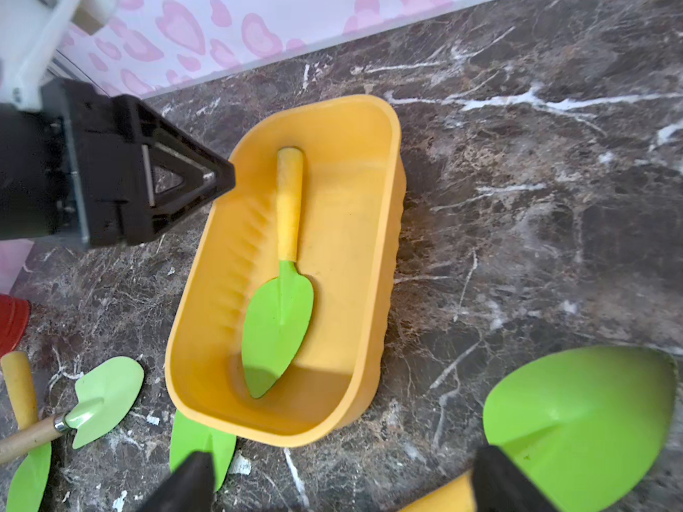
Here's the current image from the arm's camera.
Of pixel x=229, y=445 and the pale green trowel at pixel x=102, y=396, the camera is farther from the pale green trowel at pixel x=102, y=396.
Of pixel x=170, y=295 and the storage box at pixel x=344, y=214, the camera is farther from pixel x=170, y=295.
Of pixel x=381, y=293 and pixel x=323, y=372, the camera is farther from pixel x=323, y=372.
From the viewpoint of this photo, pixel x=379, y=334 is 9.2 in away.
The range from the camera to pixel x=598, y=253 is 9.0 in.
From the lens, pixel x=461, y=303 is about 9.8 in away.
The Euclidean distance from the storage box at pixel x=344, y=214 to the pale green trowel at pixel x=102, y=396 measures 12.2 in.
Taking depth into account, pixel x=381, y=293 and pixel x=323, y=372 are 3.4 in apart.
